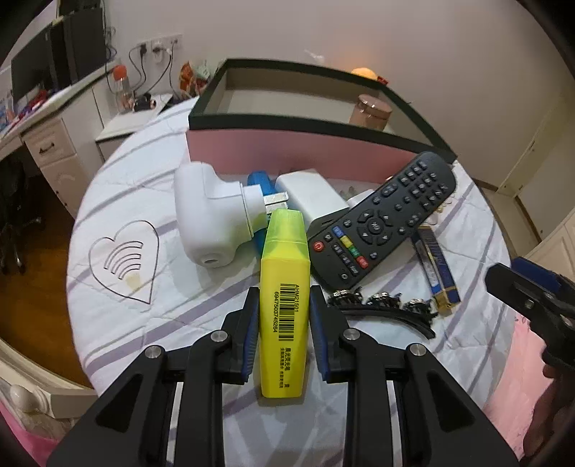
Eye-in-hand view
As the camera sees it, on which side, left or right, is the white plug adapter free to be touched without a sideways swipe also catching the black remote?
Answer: left
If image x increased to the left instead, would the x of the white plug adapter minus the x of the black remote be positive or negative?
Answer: positive
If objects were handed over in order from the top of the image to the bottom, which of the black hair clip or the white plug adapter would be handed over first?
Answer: the white plug adapter
